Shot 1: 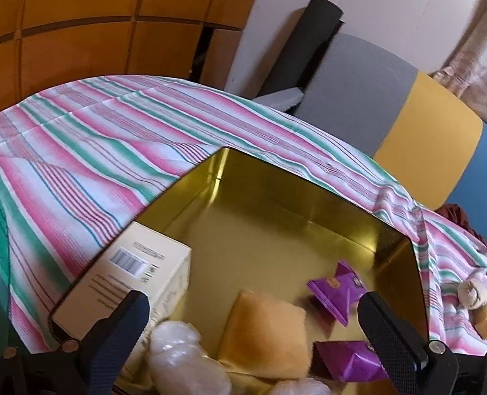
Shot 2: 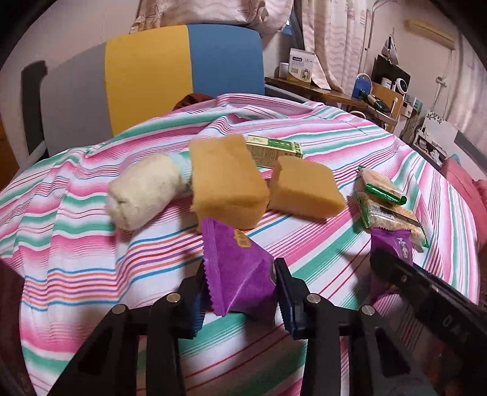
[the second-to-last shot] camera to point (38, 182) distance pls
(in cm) Its depth is about 22.6 centimetres.
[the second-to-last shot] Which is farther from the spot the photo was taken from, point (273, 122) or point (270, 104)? point (270, 104)
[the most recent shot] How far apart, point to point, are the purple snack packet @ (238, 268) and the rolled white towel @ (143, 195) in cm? 8.3 centimetres or so.
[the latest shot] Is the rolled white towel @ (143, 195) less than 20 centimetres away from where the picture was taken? yes
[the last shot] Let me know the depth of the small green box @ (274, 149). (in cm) Estimated at 21.2 centimetres.
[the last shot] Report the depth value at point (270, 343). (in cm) About 9.4 centimetres from the camera.
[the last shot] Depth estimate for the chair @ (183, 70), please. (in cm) The depth is 59.5 centimetres.
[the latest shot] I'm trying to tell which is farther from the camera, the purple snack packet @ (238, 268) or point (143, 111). Point (143, 111), I'd say.
